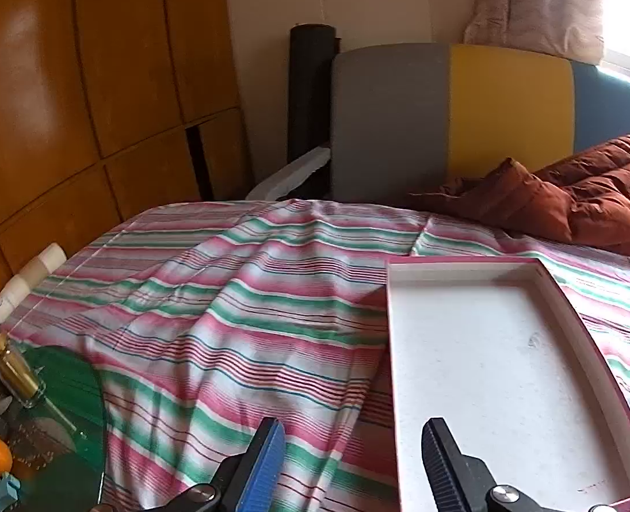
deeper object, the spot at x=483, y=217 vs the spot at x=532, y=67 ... the spot at x=532, y=67
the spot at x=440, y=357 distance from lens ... 29 cm
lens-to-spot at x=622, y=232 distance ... 40 cm
